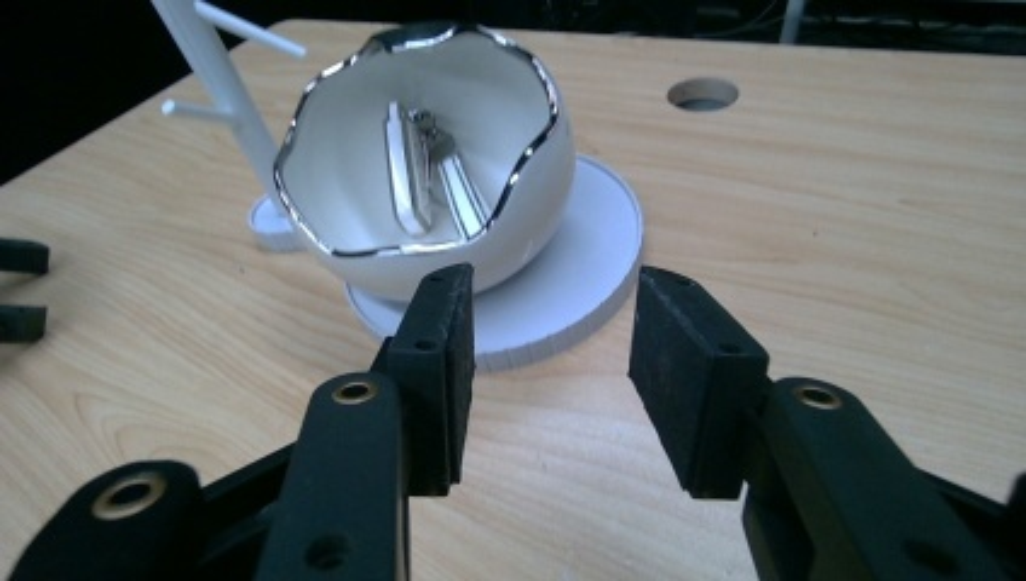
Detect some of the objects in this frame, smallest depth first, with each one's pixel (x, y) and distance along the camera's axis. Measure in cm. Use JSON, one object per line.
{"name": "white mug tree", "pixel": [192, 25], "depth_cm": 25.8}
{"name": "white round plate", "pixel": [589, 265], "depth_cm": 26.4}
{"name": "white ceramic bowl", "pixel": [339, 175], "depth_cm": 28.1}

